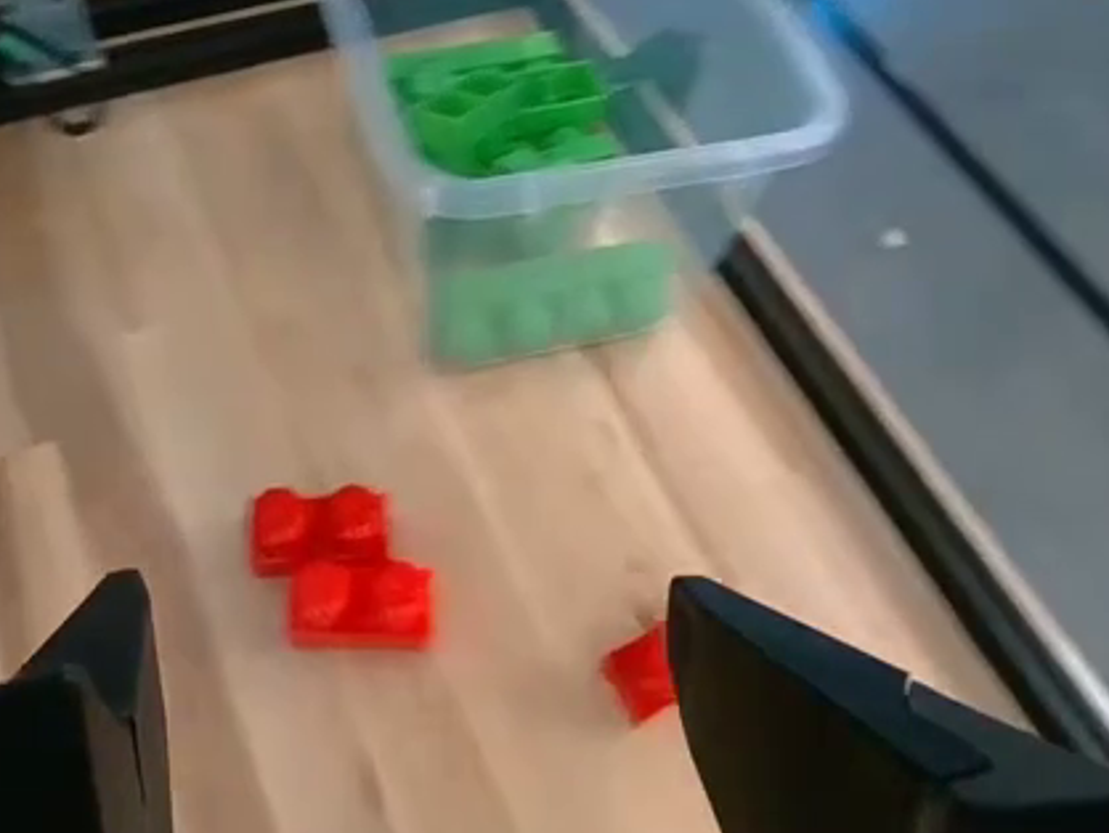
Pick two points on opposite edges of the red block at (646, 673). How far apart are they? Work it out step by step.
Actual span ≈ 2.8 cm
Opposite edges: (627, 642), (664, 703)
Span in the image = √((664 - 627)² + (703 - 642)²) = 71 px
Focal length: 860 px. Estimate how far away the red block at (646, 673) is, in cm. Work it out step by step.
Distance = focal length × actual span / span in the image = 860 × 2.8 / 71 = 33.9 cm
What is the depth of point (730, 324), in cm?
47.1
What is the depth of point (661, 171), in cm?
31.6
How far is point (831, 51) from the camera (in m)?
1.92
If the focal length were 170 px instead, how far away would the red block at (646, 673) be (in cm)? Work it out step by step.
Distance = focal length × actual span / span in the image = 170 × 2.8 / 71 = 6.7 cm
